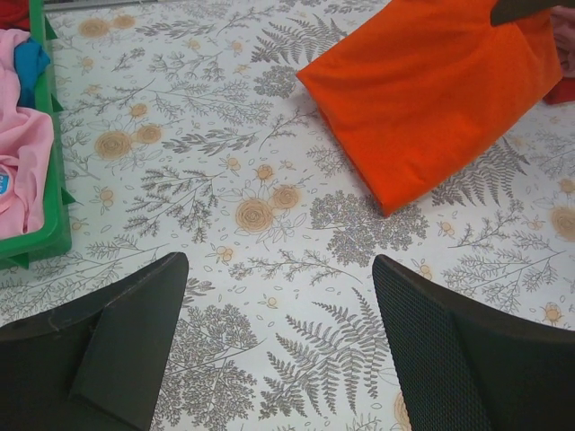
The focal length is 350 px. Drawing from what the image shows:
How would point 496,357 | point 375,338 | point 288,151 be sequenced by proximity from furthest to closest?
point 288,151 → point 375,338 → point 496,357

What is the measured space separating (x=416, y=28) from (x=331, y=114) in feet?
0.38

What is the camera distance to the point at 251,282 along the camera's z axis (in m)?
0.34

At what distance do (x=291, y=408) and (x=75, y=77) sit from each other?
451mm

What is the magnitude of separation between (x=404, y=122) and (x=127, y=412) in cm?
36.9

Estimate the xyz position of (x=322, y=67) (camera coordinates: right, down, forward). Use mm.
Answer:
(45, -165, 383)

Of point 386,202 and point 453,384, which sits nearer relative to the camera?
point 453,384

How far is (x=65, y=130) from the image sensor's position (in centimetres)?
39.9

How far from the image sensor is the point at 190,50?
47.2 cm

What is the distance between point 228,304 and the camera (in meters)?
0.33

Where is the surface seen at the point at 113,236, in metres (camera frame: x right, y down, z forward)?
(-0.167, 0.018, 0.351)

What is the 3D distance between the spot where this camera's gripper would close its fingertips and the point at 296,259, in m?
0.21

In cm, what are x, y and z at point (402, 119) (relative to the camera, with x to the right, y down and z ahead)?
(13.1, -10.7, 37.9)

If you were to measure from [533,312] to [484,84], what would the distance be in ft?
0.77

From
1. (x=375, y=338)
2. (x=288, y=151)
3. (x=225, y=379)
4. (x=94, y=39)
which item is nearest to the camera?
(x=225, y=379)

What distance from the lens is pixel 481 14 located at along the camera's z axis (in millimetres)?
319

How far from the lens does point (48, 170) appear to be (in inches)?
11.98

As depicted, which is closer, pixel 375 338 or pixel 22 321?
pixel 22 321

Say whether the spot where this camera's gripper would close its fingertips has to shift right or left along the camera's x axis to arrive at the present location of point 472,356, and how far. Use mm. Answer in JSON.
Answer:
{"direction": "right", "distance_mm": 41}

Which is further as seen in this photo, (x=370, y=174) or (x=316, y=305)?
(x=370, y=174)

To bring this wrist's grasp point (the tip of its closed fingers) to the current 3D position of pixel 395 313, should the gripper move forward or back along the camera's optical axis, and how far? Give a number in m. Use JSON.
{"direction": "back", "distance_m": 0.031}

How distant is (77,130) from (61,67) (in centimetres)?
10.6

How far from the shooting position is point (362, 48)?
361 mm

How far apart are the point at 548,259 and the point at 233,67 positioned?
0.44 metres

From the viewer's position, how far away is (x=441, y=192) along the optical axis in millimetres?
409

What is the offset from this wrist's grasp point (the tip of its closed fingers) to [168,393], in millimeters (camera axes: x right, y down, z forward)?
(-93, 130, 146)

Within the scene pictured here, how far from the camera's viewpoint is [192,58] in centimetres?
46.6
